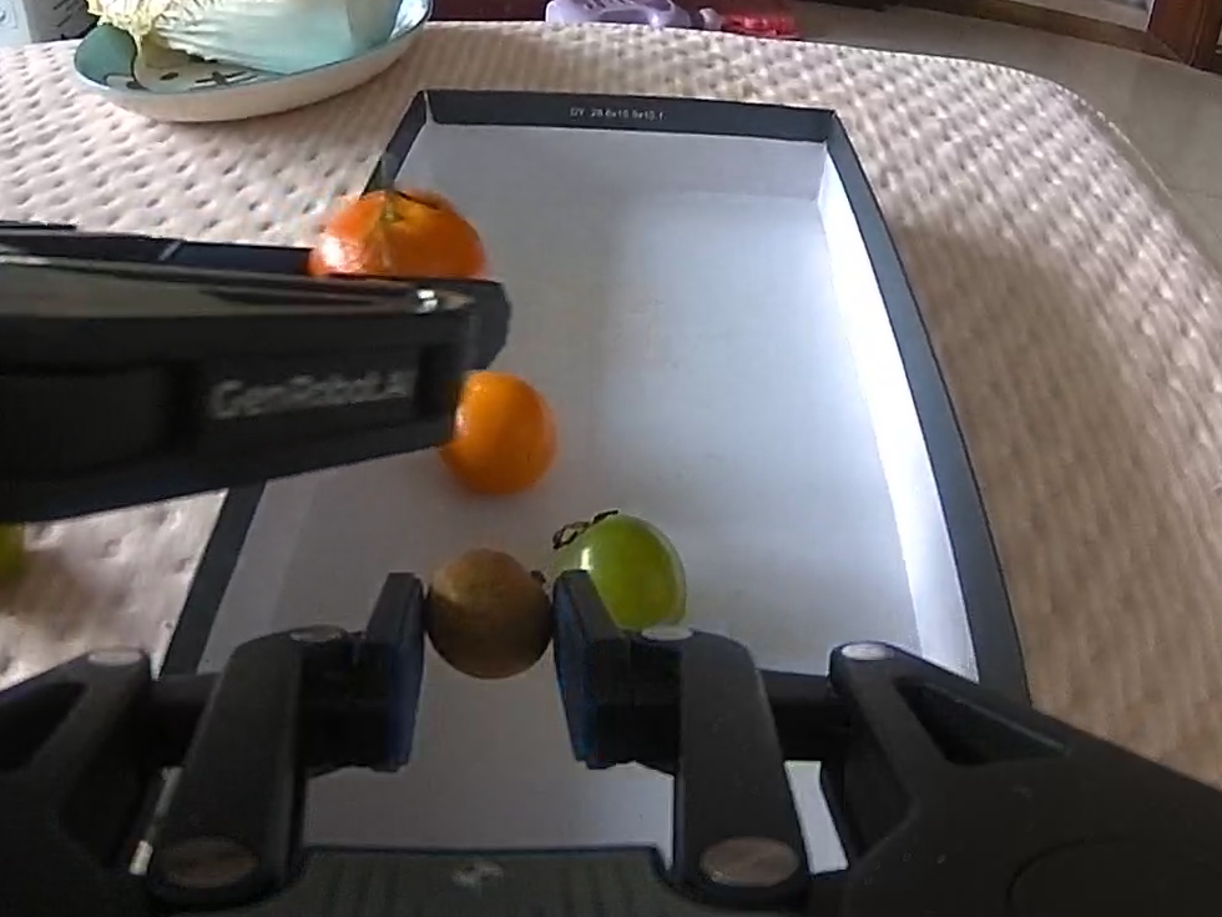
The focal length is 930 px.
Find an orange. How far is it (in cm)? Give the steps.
Location: (504, 427)
Edge pixels: (483, 491), (525, 380)
Apparent size = sqrt((525 - 483)^2 + (491 - 380)^2) = 119 px
Real size: about 3.1 cm
Depth = focal length * real size / apparent size = 930 * 3.1 / 119 = 24.2 cm
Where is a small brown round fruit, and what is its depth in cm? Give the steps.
Location: (483, 606)
Edge pixels: (440, 570), (533, 663)
Apparent size = sqrt((533 - 440)^2 + (663 - 570)^2) = 132 px
Real size: about 2.0 cm
Depth = focal length * real size / apparent size = 930 * 2.0 / 132 = 14.1 cm
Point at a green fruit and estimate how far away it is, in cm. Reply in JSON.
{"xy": [629, 557], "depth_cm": 20.5}
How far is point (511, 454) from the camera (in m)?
0.24
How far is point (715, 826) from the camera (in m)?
0.06
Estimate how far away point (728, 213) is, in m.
0.36
